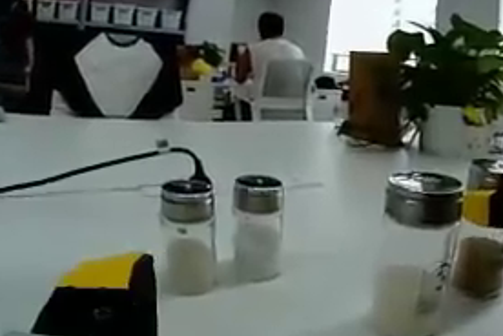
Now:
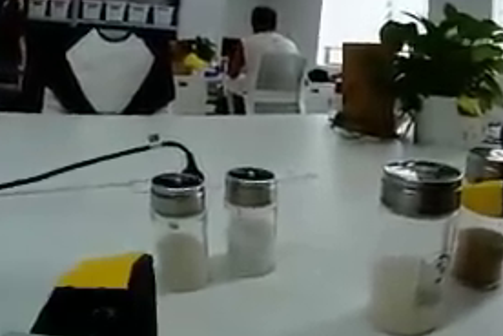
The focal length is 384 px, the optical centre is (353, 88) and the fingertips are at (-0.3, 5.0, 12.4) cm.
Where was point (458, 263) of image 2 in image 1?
[459, 273]
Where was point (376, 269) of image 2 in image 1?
[379, 277]
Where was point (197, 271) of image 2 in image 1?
[204, 275]
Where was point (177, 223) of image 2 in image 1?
[185, 229]
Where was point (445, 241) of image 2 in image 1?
[446, 251]
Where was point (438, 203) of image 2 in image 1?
[440, 214]
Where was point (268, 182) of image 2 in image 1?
[275, 189]
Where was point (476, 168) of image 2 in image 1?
[477, 180]
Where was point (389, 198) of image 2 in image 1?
[393, 208]
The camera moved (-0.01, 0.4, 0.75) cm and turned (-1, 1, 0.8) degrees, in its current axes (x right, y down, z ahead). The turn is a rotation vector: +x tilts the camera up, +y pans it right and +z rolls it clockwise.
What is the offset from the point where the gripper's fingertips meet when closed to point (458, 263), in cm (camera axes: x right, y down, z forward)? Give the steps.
In image 1: (459, 273)
Lens distortion: too large to triangulate
Depth by eye ≈ 31.0 cm
Right of the camera ≈ 9.4 cm
Down from the camera ≈ 15.6 cm
Offset = (right, down, depth) - fingertips = (9.4, 15.6, 31.0) - (-0.3, 5.0, 12.4) = (9.7, 10.6, 18.6) cm
Between the fingers? no
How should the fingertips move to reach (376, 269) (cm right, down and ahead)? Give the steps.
In image 1: (379, 277)
Lens distortion: too large to triangulate
Depth by eye ≈ 24.3 cm
Right of the camera ≈ 1.5 cm
Down from the camera ≈ 12.4 cm
Offset = (right, down, depth) - fingertips = (1.5, 12.4, 24.3) - (-0.3, 5.0, 12.4) = (1.8, 7.4, 11.9) cm
Between the fingers? no
